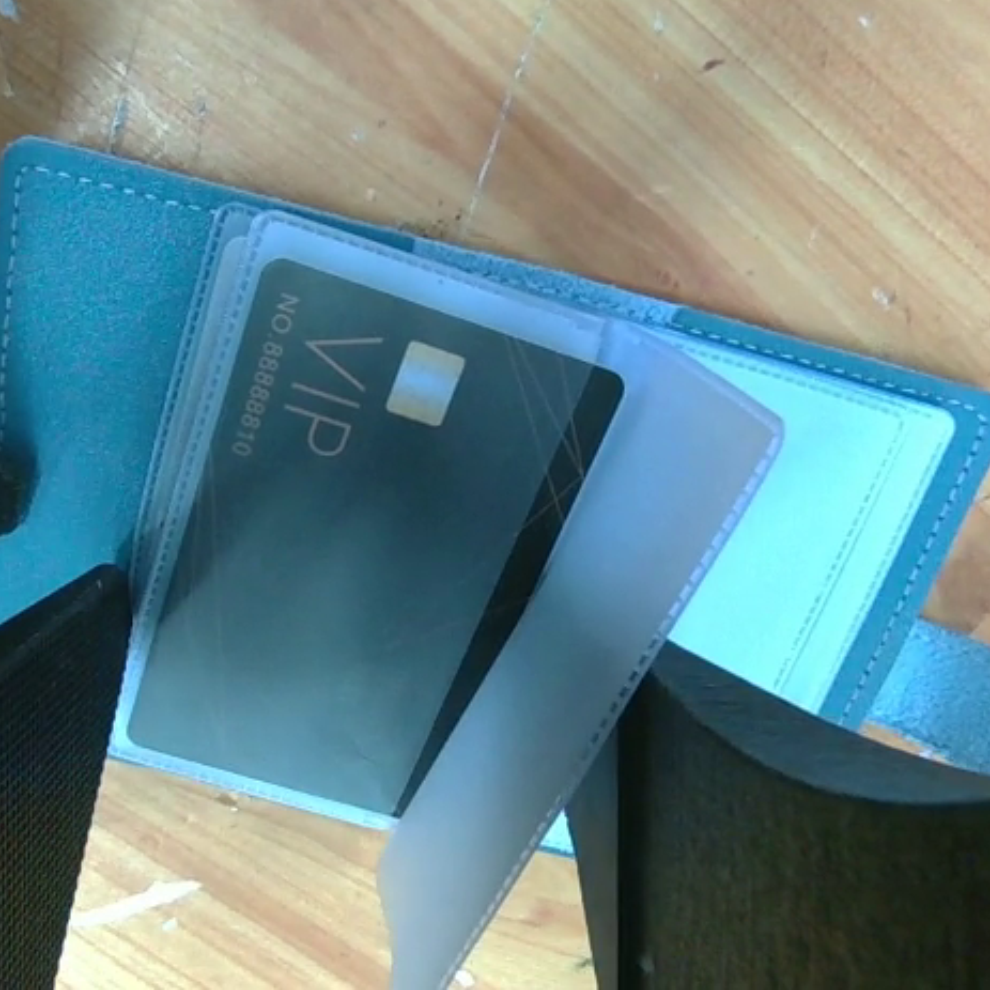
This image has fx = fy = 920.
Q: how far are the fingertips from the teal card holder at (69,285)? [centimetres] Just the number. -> 6.2
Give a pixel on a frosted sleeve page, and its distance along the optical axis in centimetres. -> (597,691), 11.0 cm
